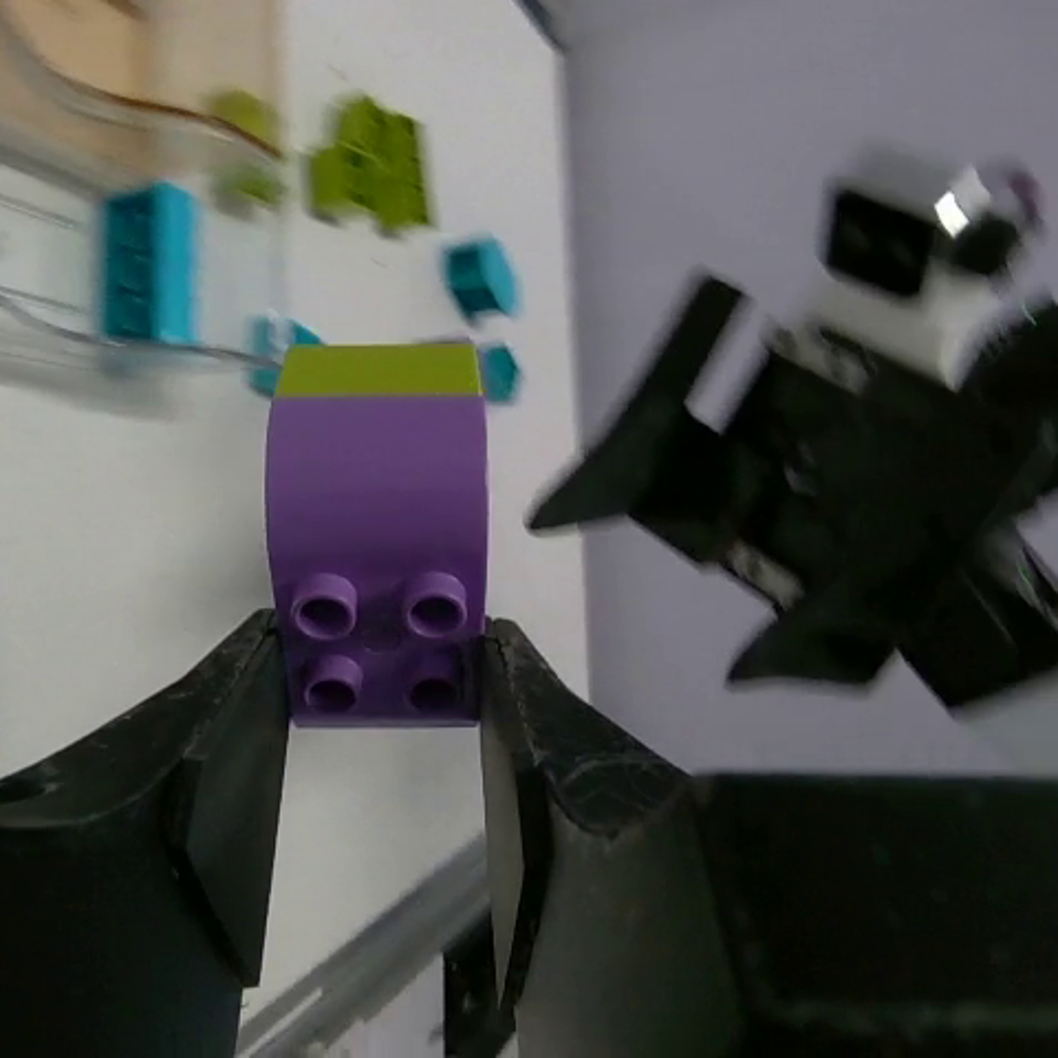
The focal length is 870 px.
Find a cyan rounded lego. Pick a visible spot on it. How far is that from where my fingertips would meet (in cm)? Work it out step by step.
Where the fingertips would meet: pixel (386, 634), depth ≈ 14.9 cm
Cyan rounded lego: pixel (481, 276), depth ≈ 58.4 cm
Ahead = object depth - fingertip depth = 58.4 - 14.9 = 43.5 cm
Right of the fingertips ≈ 4.8 cm
Down from the fingertips ≈ -19.3 cm
Straight-line distance = √(ahead² + right² + down²) = √(43.5² + 4.8² + (-19.3)²) = 47.8 cm
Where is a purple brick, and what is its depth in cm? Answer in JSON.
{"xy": [378, 479], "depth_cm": 12.5}
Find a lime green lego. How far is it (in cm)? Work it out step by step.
Pixel: (314, 369)
Opposite edges: (282, 372), (479, 369)
Span in pixels = √((479 - 282)² + (372 - 369)²) = 197 px
Real span ≈ 3.1 cm
Distance = focal length × real span / span in pixels = 870 × 3.1 / 197 = 13.7 cm
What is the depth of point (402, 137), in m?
0.50
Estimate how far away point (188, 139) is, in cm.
30.6
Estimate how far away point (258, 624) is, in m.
0.14
